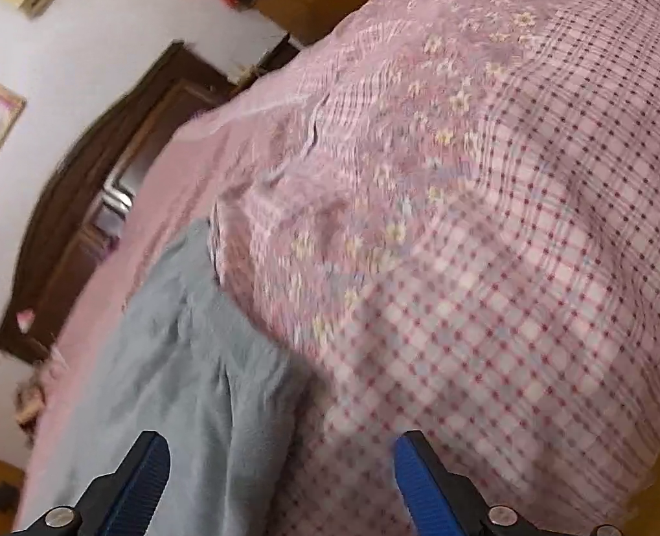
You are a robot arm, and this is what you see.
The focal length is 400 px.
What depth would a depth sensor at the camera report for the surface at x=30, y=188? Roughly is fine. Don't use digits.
one hundred seventy-three centimetres

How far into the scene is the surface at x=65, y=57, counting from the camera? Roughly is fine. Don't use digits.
one hundred sixty-seven centimetres

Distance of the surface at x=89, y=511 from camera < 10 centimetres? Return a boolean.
true

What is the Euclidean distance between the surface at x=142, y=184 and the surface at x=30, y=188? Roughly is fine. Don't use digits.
seventy-three centimetres

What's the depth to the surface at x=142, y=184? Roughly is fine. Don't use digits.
one hundred seventy-six centimetres

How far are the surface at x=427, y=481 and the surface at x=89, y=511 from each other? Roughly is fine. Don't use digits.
eight centimetres

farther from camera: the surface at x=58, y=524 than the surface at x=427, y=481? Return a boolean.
false

